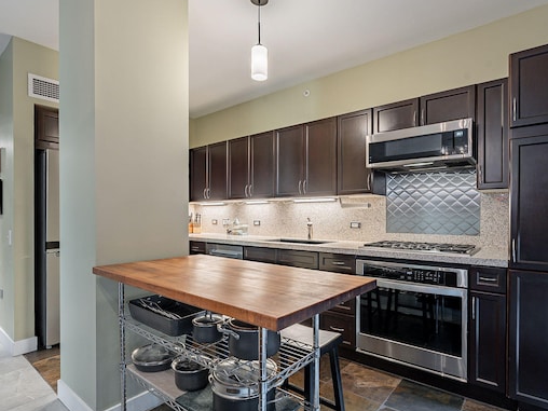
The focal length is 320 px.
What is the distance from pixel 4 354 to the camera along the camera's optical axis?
3.06m

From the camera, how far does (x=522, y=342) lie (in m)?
1.91

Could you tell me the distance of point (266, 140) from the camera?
3964mm

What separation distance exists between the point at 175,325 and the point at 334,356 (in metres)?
0.80

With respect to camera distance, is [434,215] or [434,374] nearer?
[434,374]

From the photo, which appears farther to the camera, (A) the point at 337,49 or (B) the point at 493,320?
(A) the point at 337,49

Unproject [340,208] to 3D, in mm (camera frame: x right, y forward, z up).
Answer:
(762, 3638, -39)

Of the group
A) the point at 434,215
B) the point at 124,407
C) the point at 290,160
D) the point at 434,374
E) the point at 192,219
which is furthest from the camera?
the point at 192,219

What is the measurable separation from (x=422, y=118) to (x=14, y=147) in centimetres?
366

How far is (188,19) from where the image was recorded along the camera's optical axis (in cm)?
257

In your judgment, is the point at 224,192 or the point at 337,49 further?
the point at 224,192

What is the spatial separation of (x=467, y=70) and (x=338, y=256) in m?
1.98

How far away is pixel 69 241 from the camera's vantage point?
2161 mm

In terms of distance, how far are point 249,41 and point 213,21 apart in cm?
42

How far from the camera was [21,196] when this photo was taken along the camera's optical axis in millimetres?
3154

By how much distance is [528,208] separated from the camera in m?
1.94

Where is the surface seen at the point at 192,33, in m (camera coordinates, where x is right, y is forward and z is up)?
(-0.73, 3.01, 1.55)

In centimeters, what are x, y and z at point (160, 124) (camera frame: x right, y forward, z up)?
(-76, 224, 54)

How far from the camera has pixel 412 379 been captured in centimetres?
241

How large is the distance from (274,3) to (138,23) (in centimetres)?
102

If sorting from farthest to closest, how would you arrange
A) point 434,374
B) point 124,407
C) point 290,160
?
point 290,160 → point 434,374 → point 124,407

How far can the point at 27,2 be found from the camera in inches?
103

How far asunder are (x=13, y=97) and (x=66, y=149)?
4.93ft
